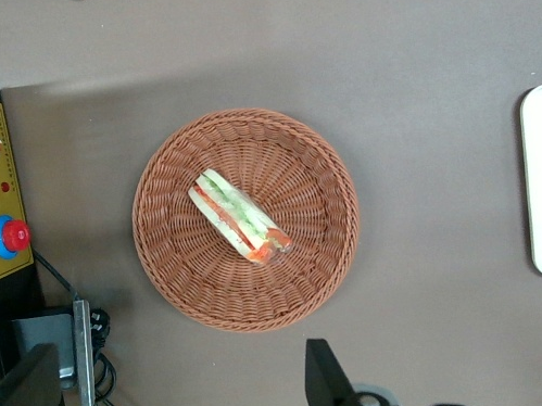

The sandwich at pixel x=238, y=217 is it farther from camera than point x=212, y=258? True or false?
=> false
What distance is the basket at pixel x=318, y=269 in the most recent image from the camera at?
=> approximately 22.6 in
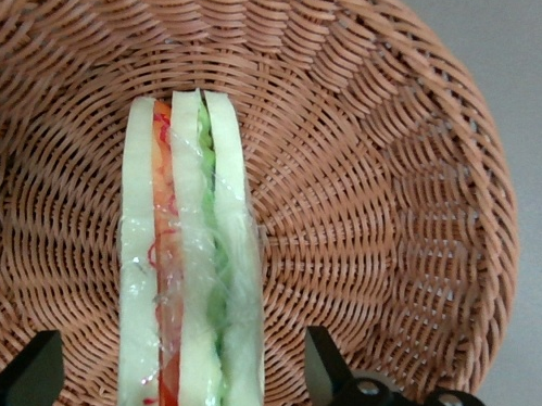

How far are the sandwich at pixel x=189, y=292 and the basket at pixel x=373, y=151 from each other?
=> approximately 5.0 in
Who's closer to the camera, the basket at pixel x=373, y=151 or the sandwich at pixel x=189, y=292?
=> the sandwich
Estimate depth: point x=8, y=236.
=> approximately 8.6 in
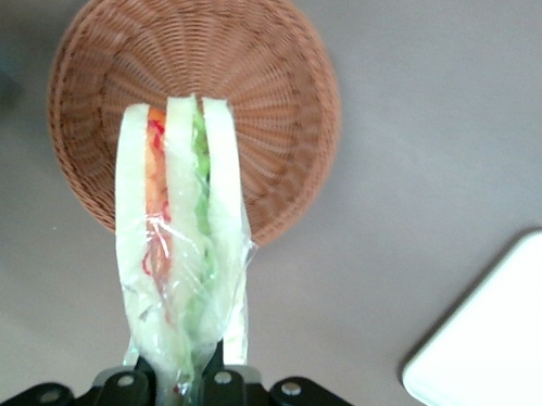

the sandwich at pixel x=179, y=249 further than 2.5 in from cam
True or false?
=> true
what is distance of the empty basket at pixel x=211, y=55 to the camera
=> approximately 17.2 in
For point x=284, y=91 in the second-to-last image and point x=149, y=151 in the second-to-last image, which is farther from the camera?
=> point x=284, y=91 in the second-to-last image
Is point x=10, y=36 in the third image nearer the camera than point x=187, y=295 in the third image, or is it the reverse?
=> point x=187, y=295 in the third image
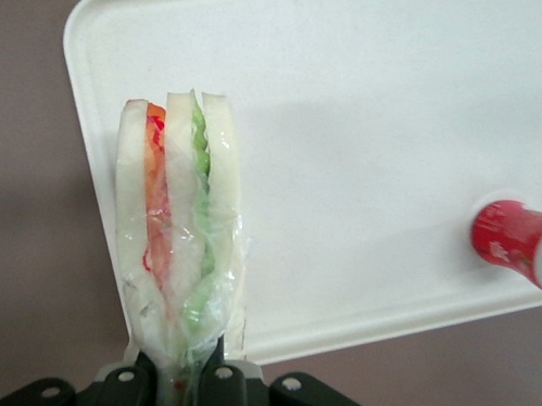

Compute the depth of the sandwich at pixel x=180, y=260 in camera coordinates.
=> approximately 5.1 in
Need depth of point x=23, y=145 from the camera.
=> approximately 10.6 in
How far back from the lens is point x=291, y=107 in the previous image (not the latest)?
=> approximately 17.8 in
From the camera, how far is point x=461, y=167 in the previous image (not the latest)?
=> approximately 19.0 in
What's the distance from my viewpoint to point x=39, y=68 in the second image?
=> approximately 7.4 in
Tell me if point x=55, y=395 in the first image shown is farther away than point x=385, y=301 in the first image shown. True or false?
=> false
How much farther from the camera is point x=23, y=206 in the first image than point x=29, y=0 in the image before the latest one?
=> 6.1 in
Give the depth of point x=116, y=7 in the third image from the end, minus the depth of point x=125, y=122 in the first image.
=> -16.0 in
